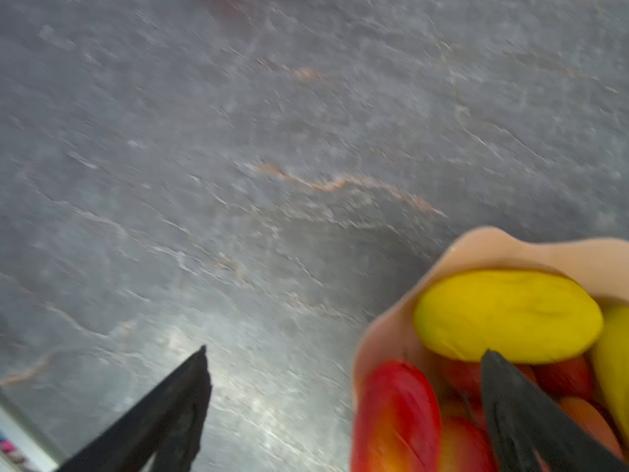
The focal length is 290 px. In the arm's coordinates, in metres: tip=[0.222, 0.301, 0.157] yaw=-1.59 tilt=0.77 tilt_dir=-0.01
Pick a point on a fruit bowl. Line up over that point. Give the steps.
Fruit bowl: at (607, 264)
Spot straight below the gripper: (341, 327)
Gap right in the picture ≈ 0.174 m
Gap up in the picture ≈ 0.039 m
Picture right, in the arm's axes = (cos(yaw), sin(yaw)) = (cos(-1.59), sin(-1.59)) = (-0.019, -1.000)
Picture up, in the arm's axes = (-sin(yaw), cos(yaw)) = (1.000, -0.019)
Move = gap right × picture right + gap up × picture up = 0.174 × (-0.019, -1.000) + 0.039 × (1.000, -0.019) = (0.036, -0.175) m
Goal = tip + move = (0.222, 0.301) + (0.036, -0.175) = (0.258, 0.126) m
Length of the move = √(0.036² + (-0.175)²) = 0.179 m
Lined up before moving (within 0.02 m)? 0.179 ≥ 0.02, so no
